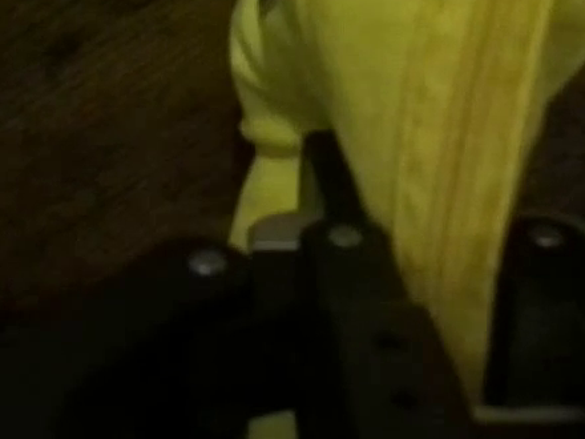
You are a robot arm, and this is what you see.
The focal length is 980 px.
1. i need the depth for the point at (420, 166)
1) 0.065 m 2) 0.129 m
2
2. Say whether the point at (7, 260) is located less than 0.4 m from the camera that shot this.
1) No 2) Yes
2
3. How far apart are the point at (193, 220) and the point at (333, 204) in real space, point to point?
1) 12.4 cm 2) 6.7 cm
1
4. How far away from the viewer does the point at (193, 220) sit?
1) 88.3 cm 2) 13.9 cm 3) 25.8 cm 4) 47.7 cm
3
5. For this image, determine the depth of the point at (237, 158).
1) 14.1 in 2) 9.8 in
2
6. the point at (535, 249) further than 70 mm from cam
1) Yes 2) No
1
